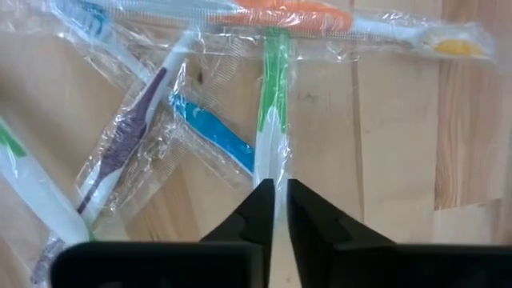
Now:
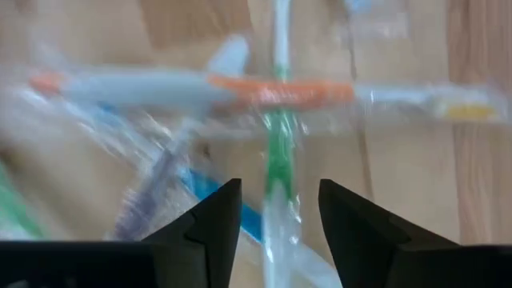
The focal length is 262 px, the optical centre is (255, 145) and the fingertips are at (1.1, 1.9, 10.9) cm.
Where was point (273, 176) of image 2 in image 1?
[267, 106]
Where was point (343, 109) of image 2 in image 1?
[340, 36]
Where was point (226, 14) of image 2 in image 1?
out of view
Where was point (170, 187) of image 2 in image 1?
[162, 112]
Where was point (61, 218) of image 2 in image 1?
[42, 141]
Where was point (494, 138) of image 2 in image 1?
[476, 79]
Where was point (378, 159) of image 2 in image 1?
[367, 92]
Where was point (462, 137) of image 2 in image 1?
[447, 77]
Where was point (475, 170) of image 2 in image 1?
[455, 111]
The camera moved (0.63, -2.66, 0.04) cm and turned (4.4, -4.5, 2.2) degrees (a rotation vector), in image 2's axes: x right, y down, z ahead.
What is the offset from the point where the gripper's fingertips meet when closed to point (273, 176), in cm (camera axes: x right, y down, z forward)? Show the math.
Match in image 1: (267, 106)
Lens distortion: small
Corrected for the turn = (267, 106) rotated by (-4.4, 4.5, -2.2) degrees = (286, 125)
Shift in y = 125 - 176 = -51 px
Pixels from centre = 125 - 145 = -20 px
Depth = (focal length · move down - pixels from centre · move ahead) / shift = (262 · (-2.66) - (-20) · 0.04) / (-51) = (-696.92 - (-0.8)) / (-51) = -696.12 / (-51) = 13.6 cm
Right of the camera = (x - centre x) · depth / focal length = (273 - 255) · 13.6 / 262 = 0.9 cm
Down from the camera = (y - centre y) · depth / focal length = (176 - 145) · 13.6 / 262 = 1.6 cm
Offset = (right, down, depth) - fingertips = (0.9, 1.6, 13.6) - (1.1, 1.9, 10.9) = (-0.2, -0.3, 2.7) cm
Is that point where the fingertips would close? no
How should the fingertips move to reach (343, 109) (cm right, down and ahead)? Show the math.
Match in image 1: (340, 36)
Lens distortion: small
Corrected for the turn = (340, 36) rotated by (-4.4, 4.5, -2.2) degrees = (357, 53)
Shift in y = 53 - 109 = -56 px
Pixels from centre = 53 - 145 = -92 px
Depth = (focal length · move down - pixels from centre · move ahead) / shift = (262 · (-2.66) - (-92) · 0.04) / (-56) = (-696.92 - (-3.68)) / (-56) = -693.24 / (-56) = 12.4 cm
Right of the camera = (x - centre x) · depth / focal length = (343 - 255) · 12.4 / 262 = 4.2 cm
Down from the camera = (y - centre y) · depth / focal length = (109 - 145) · 12.4 / 262 = -1.7 cm
Offset = (right, down, depth) - fingertips = (4.2, -1.7, 12.4) - (1.1, 1.9, 10.9) = (3.1, -3.6, 1.5) cm
Is that point where the fingertips would close? no
